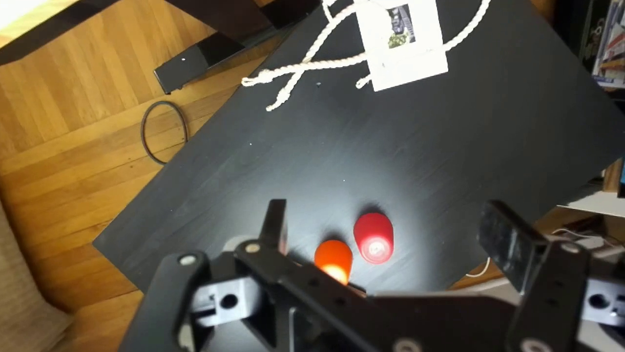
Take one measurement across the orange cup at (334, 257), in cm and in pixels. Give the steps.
True span ≈ 7.5 cm
Opposite edges: (317, 247), (351, 268)
Span in the image = √((351 − 317)² + (268 − 247)²) = 40 px
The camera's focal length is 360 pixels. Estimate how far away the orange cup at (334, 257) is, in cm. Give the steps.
Depth = focal length × true span ÷ span in the image = 360 × 7.5 ÷ 40 = 67.5 cm
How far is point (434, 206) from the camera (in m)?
0.666
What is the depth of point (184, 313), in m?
0.087
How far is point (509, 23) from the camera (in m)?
0.594
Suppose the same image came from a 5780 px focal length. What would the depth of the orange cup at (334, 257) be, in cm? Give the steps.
Depth = focal length × true span ÷ span in the image = 5780 × 7.5 ÷ 40 = 1083.8 cm
